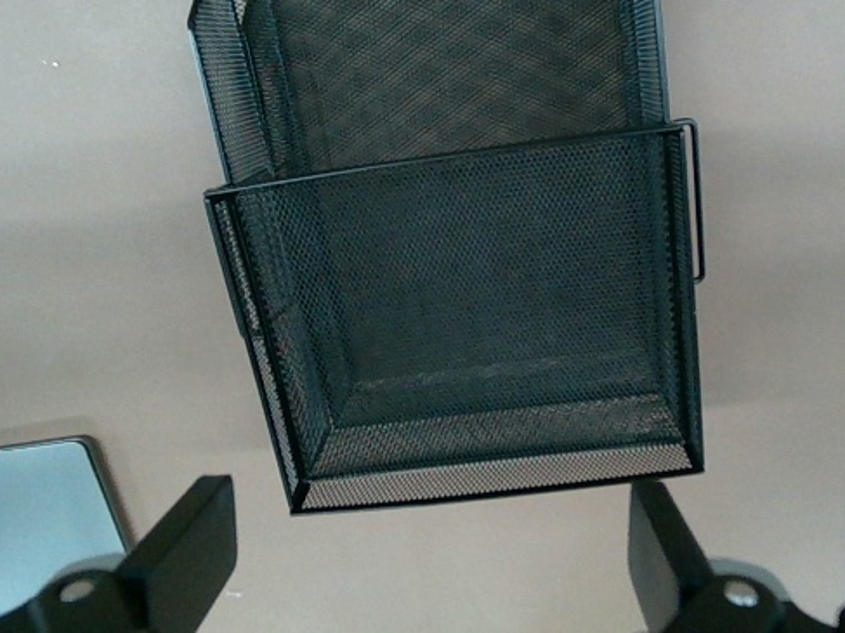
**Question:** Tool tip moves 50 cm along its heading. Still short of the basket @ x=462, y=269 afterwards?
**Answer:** No.

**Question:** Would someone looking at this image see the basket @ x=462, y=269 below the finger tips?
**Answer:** No.

